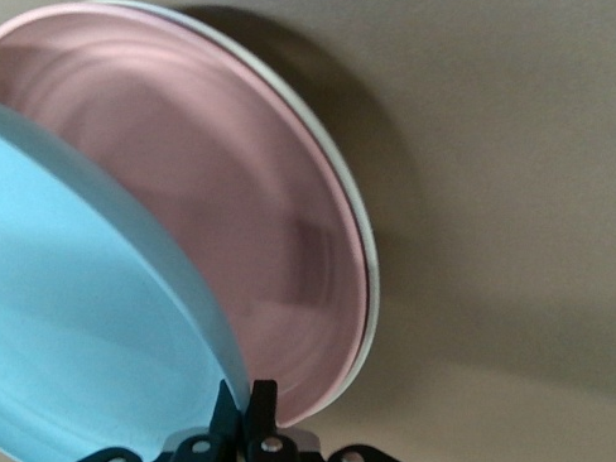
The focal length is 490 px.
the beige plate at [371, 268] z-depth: 18cm
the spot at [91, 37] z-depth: 18cm
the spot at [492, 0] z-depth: 14cm
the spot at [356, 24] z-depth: 16cm
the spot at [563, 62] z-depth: 14cm
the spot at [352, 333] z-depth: 19cm
